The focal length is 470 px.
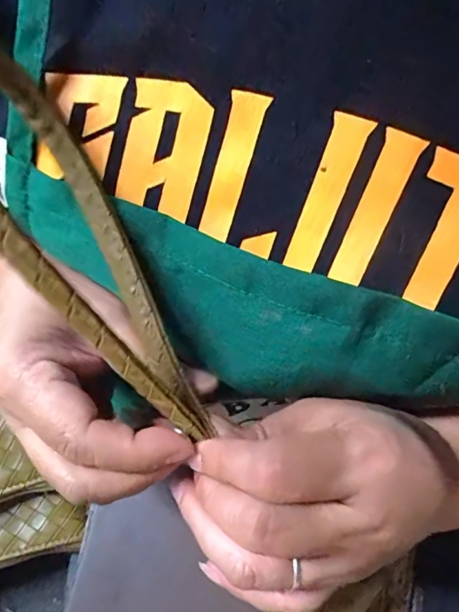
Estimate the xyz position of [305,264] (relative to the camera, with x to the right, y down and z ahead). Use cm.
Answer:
(2.6, -1.4, 17.1)

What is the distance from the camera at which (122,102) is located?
16.7 cm

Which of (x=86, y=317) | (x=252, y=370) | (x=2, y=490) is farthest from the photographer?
(x=2, y=490)

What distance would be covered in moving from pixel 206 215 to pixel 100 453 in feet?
0.299

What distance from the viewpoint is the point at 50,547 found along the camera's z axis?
0.250 m

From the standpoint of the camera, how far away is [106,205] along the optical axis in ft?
0.548

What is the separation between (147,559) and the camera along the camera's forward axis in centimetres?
22.1

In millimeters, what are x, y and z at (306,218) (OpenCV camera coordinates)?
(26, -29, 168)

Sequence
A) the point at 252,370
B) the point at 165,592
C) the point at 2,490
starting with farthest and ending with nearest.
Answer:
1. the point at 2,490
2. the point at 165,592
3. the point at 252,370

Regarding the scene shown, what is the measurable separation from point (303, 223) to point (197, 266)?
40mm

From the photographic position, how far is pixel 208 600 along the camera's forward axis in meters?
0.213

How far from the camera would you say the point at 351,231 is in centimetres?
16.5

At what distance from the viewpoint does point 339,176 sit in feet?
0.528

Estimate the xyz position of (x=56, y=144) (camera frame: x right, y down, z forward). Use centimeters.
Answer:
(-6.0, -5.5, 16.5)

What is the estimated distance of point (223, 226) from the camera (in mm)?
175

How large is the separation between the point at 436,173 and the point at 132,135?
99mm

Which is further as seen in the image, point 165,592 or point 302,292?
point 165,592

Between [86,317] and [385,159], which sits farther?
[385,159]

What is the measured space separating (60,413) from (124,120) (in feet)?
0.335

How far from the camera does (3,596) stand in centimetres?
28.5

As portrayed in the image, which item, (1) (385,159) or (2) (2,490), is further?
(2) (2,490)
